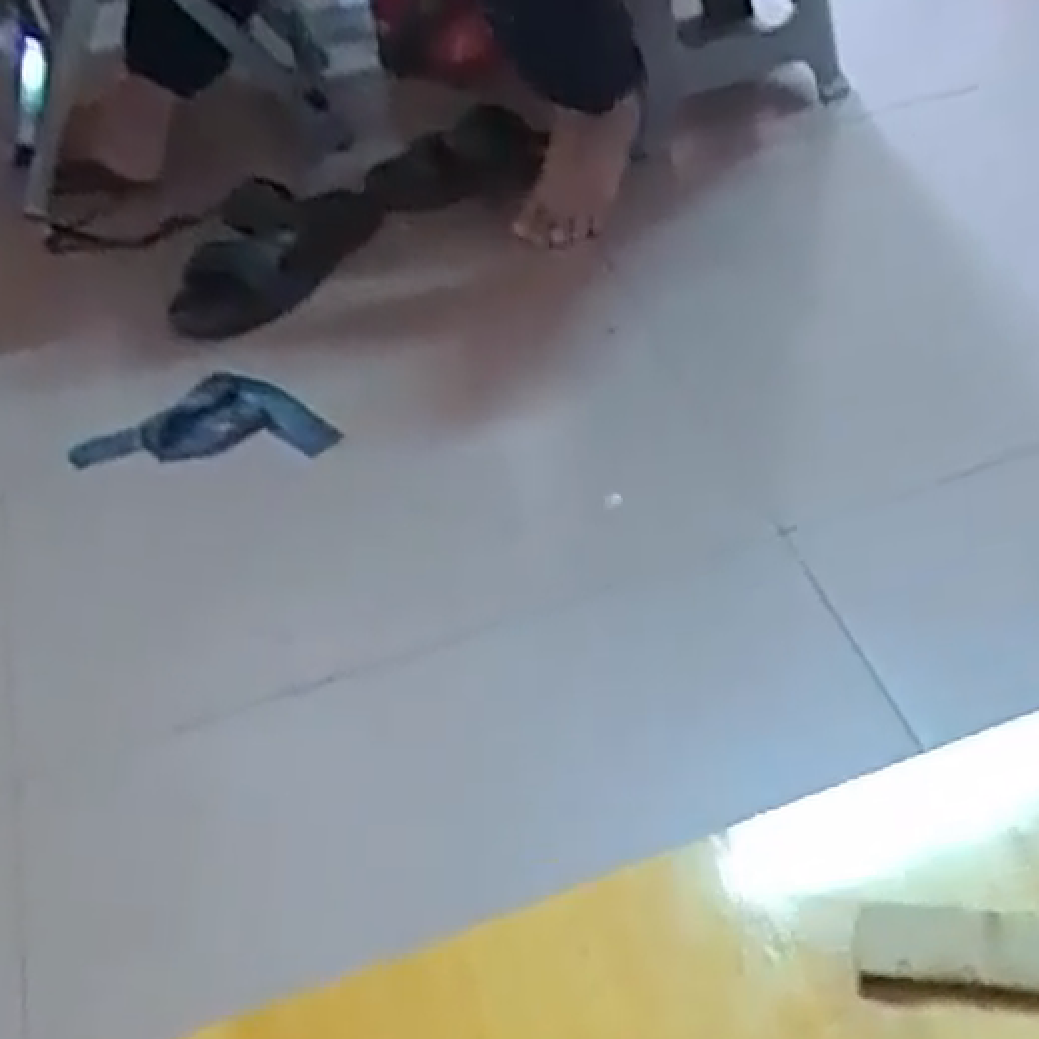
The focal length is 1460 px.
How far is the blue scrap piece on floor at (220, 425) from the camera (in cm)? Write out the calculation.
Opposite edges: (70, 448), (341, 436)
Physical size ≈ 25.2 cm
Size in pixels = √((341 - 70)² + (448 - 436)²) = 271 px
Distance from the camera = focal length × physical size / size in pixels = 1460 × 25.2 / 271 = 135.8 cm
